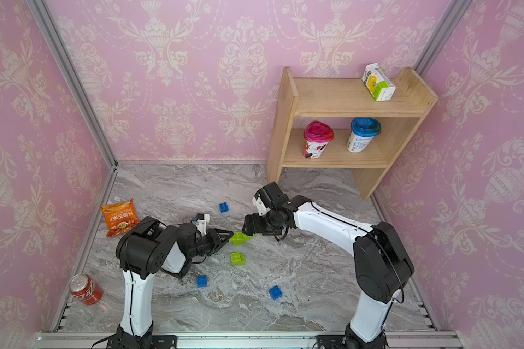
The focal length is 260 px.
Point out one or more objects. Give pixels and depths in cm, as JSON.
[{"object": "blue 2x2 lego", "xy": [275, 293], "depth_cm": 83.8}, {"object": "blue 2x2 lego", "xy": [202, 282], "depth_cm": 86.2}]
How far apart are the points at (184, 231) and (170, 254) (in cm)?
13.9
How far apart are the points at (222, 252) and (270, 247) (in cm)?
17.7
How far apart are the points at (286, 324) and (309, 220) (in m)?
0.384
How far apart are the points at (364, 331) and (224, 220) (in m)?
0.569
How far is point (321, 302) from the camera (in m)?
0.841
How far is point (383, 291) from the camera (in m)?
0.481
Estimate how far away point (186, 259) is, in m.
0.783
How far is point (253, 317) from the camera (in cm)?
81.3
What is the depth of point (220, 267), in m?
0.913
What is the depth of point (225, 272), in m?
0.902
